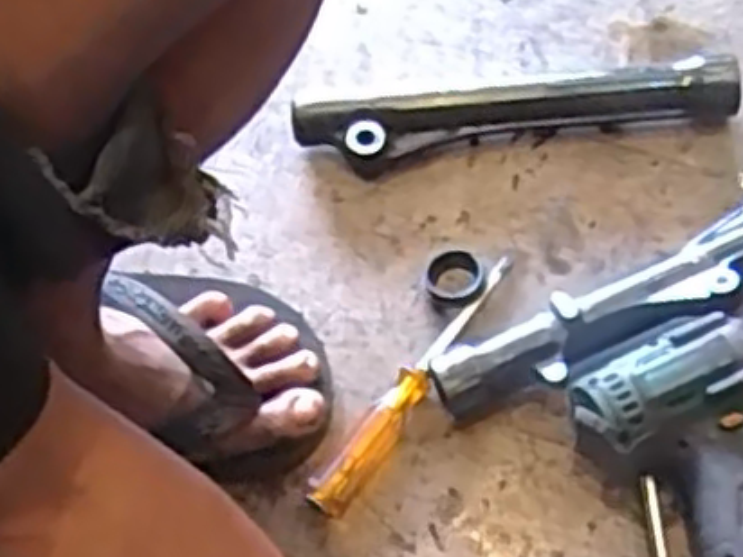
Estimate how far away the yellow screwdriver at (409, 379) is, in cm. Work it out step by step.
Opposite edges: (511, 261), (318, 512)
Actual span across the line of sight ≈ 18.4 cm
Span in pixels = √((511 - 318)² + (512 - 261)²) = 317 px
Focal length ≈ 1150 px
Depth = focal length × actual span / span in pixels = 1150 × 18.4 / 317 = 66.8 cm
